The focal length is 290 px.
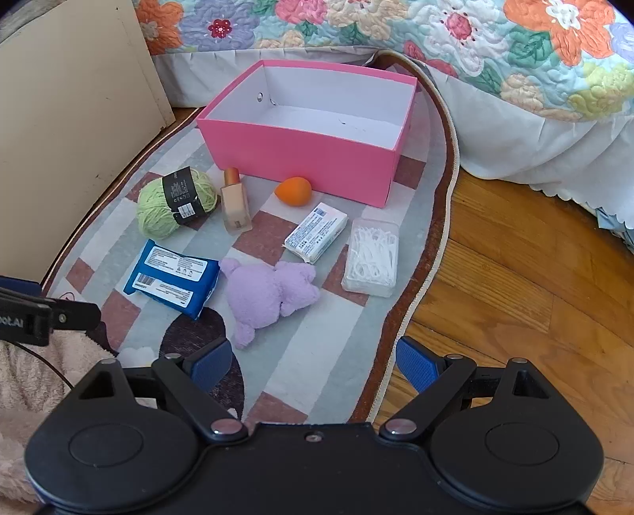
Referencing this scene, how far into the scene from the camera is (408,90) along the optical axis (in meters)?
0.42

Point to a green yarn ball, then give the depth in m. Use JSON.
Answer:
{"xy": [172, 204], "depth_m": 0.341}

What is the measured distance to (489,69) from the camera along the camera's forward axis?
0.977ft

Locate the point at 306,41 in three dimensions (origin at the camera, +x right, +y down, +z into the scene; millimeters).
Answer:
(-13, -449, 454)

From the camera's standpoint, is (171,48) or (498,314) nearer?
(498,314)

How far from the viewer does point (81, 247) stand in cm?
41.1

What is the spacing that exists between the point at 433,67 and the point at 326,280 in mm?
389

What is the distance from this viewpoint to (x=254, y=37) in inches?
17.71

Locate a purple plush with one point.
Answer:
(269, 295)

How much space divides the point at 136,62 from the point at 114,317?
45.7 centimetres

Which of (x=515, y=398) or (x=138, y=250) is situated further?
(x=138, y=250)

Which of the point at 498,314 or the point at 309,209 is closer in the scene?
the point at 498,314

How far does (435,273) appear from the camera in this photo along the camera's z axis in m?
0.35

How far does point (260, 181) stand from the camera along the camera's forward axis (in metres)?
0.45

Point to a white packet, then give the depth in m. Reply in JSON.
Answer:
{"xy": [317, 232], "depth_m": 0.361}

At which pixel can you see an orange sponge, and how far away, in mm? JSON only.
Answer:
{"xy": [294, 191], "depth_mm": 380}

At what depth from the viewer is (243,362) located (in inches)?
12.11

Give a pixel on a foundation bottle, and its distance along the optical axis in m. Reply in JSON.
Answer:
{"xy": [235, 202], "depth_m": 0.372}

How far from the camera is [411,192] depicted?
425mm

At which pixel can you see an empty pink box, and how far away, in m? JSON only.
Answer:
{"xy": [300, 155], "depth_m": 0.381}

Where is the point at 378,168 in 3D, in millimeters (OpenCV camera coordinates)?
(83, -130, 356)

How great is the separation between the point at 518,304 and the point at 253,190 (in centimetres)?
42.7

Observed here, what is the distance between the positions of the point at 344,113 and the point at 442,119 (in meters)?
0.19
